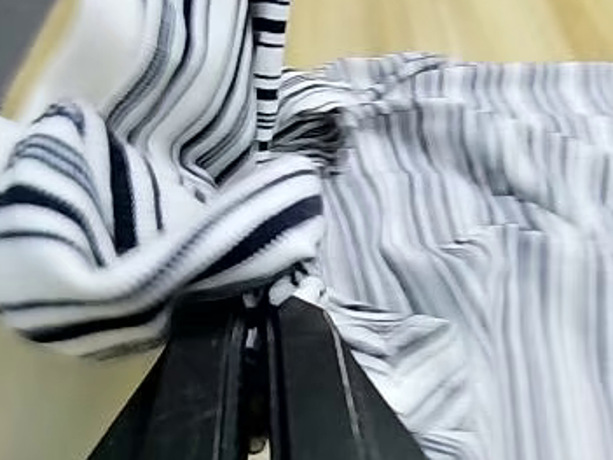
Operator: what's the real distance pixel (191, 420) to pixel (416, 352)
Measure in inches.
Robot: 5.9 inches
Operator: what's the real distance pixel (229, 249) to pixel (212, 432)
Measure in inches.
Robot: 1.0 inches
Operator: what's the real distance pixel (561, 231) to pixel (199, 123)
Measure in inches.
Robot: 7.6 inches
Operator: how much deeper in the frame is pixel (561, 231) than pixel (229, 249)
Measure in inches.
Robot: 6.8 inches
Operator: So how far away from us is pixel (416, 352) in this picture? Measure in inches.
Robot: 7.8 inches
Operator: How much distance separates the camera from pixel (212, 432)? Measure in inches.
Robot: 2.3 inches
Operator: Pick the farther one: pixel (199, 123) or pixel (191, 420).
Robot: pixel (199, 123)
